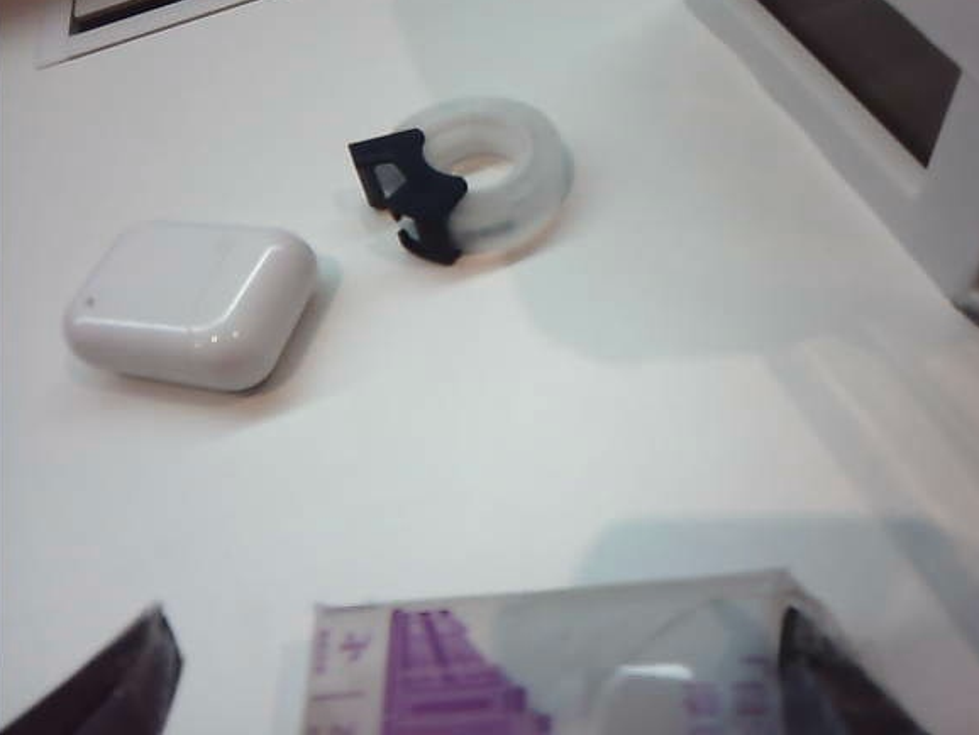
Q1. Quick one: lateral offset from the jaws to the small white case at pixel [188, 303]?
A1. left: 7.5 centimetres

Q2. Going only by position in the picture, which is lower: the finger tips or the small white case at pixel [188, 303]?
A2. the finger tips

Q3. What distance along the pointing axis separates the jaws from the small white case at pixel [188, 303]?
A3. 9.4 centimetres

